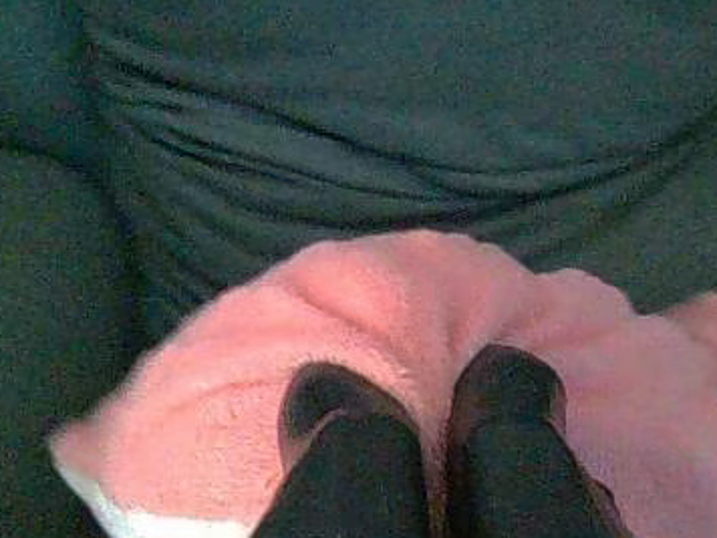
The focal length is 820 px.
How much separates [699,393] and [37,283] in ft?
1.51

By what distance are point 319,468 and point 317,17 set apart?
50.5 cm

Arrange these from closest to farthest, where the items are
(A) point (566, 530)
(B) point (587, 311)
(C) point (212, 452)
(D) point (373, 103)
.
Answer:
(A) point (566, 530) < (C) point (212, 452) < (B) point (587, 311) < (D) point (373, 103)

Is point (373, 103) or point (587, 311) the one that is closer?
point (587, 311)

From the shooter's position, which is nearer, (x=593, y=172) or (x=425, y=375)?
(x=425, y=375)

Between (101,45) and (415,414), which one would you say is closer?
(415,414)

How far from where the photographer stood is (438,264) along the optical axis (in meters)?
0.13

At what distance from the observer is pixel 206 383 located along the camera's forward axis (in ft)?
0.40

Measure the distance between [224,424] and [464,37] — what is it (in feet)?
1.57

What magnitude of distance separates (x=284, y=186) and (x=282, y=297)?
0.46 m

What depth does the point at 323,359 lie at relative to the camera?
0.10 metres

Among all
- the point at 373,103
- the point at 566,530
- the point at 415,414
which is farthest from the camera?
the point at 373,103

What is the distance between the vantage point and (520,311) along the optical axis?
0.424ft

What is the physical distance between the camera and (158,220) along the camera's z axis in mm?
603

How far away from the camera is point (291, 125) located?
568 millimetres

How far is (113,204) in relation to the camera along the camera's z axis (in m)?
0.62

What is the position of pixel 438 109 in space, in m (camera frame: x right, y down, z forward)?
(0.054, -0.106, 0.566)

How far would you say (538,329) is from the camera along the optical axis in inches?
5.15

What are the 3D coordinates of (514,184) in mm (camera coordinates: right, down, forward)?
(110, -59, 589)

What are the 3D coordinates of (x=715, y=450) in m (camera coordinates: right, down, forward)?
(0.054, 0.027, 0.120)

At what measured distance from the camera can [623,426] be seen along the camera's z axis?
124 millimetres

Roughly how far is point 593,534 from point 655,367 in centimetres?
8.3

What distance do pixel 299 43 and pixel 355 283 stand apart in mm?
456
